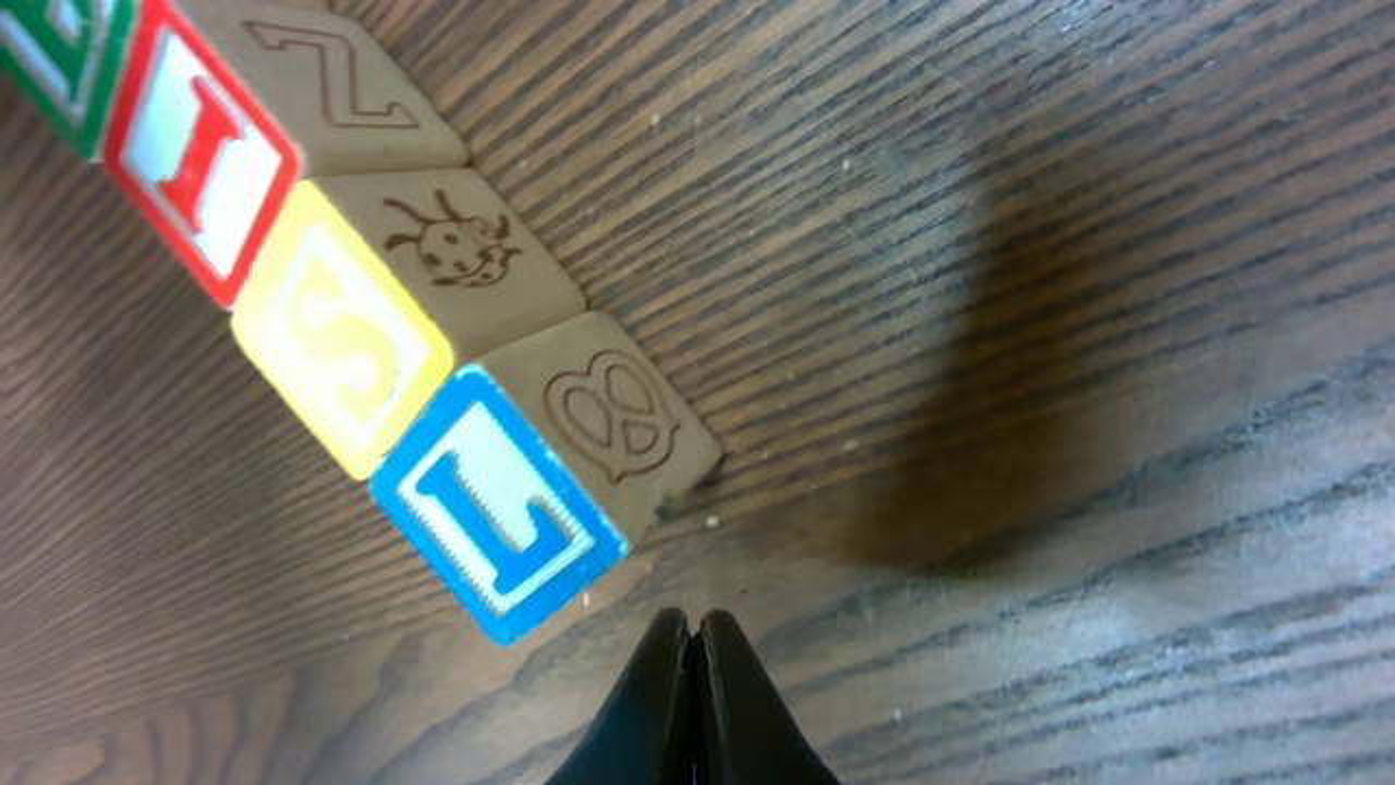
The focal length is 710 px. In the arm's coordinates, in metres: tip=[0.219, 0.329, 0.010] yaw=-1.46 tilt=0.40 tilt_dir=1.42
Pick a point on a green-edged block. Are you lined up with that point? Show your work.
Green-edged block: at (66, 35)
Spot straight below the gripper: (742, 564)
Error right in the picture ≈ -0.086 m
Error up in the picture ≈ 0.078 m
Picture right, in the arm's axes = (cos(yaw), sin(yaw)) = (cos(-1.46), sin(-1.46)) = (0.111, -0.994)
Picture up, in the arm's axes = (-sin(yaw), cos(yaw)) = (0.994, 0.111)
Move = error right × picture right + error up × picture up = -0.086 × (0.111, -0.994) + 0.078 × (0.994, 0.111) = (0.068, 0.094) m
Target = tip + move = (0.219, 0.329) + (0.068, 0.094) = (0.287, 0.423) m
Distance to move = √(0.068² + 0.094²) = 0.116 m
Lined up (within 0.02 m)? 0.116 ≥ 0.02, so no
